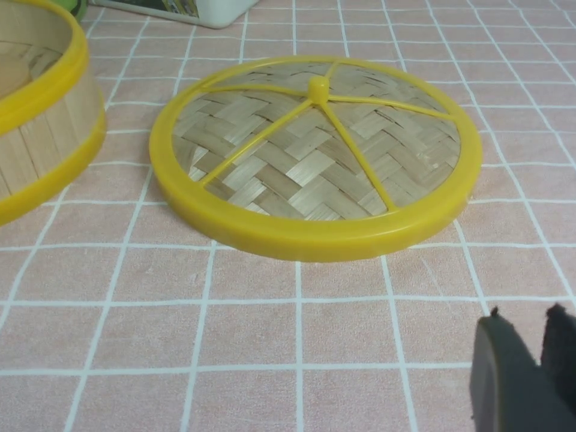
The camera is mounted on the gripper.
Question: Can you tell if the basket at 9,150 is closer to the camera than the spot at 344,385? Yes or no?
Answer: No

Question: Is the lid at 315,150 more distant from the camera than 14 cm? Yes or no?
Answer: Yes

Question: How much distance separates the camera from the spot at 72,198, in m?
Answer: 0.345 m, roughly.

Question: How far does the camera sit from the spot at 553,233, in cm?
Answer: Somewhere near 31.6 cm.

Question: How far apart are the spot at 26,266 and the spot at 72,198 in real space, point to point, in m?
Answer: Around 0.058 m, point to point.

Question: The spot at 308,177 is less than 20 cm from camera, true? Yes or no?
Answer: No

